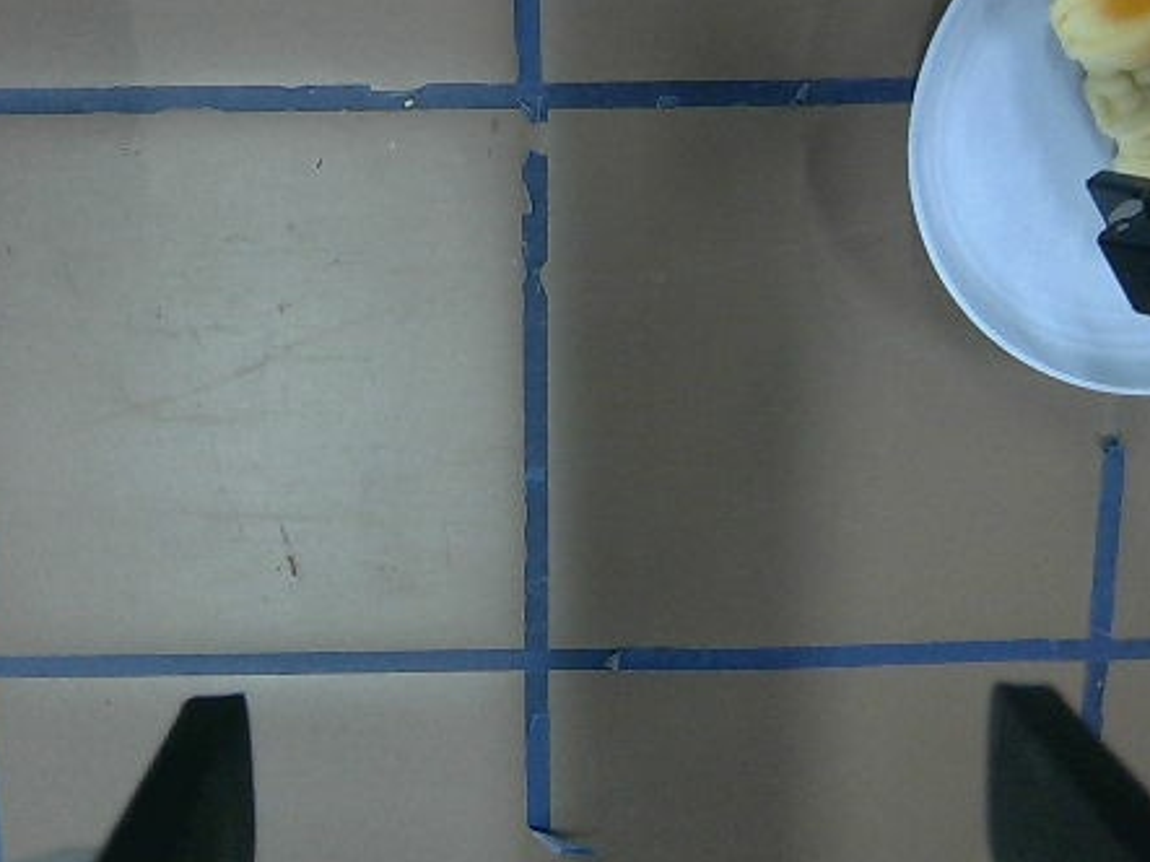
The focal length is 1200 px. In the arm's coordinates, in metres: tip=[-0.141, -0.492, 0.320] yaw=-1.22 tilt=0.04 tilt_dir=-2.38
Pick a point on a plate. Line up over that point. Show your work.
Plate: at (1008, 146)
Spot straight below the gripper: (539, 309)
Offset right in the picture ≈ 0.184 m
Offset up in the picture ≈ 0.061 m
Picture right, in the arm's axes = (cos(yaw), sin(yaw)) = (cos(-1.22), sin(-1.22)) = (0.344, -0.939)
Picture up, in the arm's axes = (-sin(yaw), cos(yaw)) = (0.939, 0.344)
Move = offset right × picture right + offset up × picture up = 0.184 × (0.344, -0.939) + 0.061 × (0.939, 0.344) = (0.121, -0.152) m
New position = tip + move = (-0.141, -0.492) + (0.121, -0.152) = (-0.020, -0.644) m
Length of the move = √(0.121² + (-0.152)²) = 0.194 m
Lined up before moving (within 0.02 m)? 0.194 ≥ 0.02, so no
